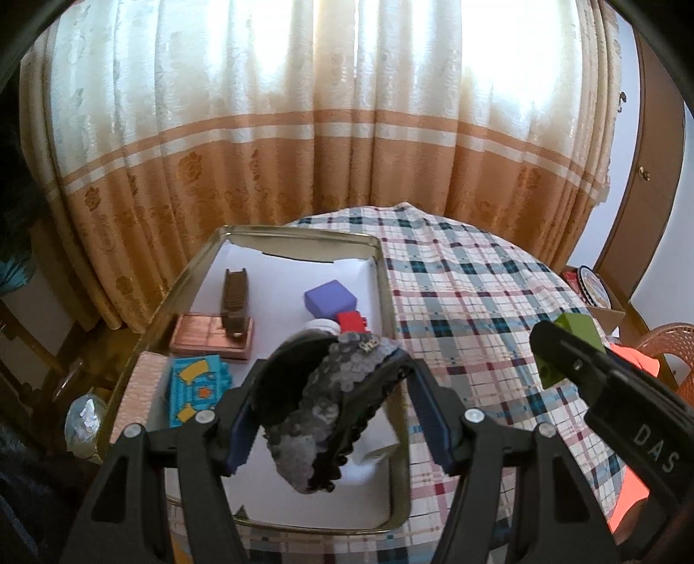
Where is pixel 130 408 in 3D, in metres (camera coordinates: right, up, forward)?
(-0.135, -0.072, 0.120)

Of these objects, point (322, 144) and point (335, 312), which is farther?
point (322, 144)

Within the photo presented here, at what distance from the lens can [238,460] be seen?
0.07 meters

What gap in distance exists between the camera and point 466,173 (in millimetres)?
550

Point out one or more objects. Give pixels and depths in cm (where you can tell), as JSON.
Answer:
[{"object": "gold metal tray", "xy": [382, 278]}, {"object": "brown comb", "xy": [235, 300], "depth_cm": 22.0}, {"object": "black sequined headband", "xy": [330, 404], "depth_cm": 8.8}, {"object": "red brick", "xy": [352, 321], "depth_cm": 21.8}, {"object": "white bottle", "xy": [320, 326]}, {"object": "blue toy block", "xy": [198, 386], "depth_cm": 15.6}]

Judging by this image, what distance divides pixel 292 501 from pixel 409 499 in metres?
0.07

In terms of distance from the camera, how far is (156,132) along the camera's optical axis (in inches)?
17.35

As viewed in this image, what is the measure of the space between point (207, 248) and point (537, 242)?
2.860 ft

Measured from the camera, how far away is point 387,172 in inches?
21.47

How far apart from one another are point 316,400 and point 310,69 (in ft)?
1.93

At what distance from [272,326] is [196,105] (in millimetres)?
598

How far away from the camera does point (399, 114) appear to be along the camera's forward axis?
459 millimetres

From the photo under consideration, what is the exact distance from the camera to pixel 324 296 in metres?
0.26

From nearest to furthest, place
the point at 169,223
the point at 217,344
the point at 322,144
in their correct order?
the point at 217,344 → the point at 322,144 → the point at 169,223

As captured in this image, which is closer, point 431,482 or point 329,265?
point 431,482

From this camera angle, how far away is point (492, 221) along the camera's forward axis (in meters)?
0.69

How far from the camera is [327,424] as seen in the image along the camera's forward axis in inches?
3.29

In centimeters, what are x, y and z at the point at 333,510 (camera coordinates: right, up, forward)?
(-0.4, -13.7, 13.0)
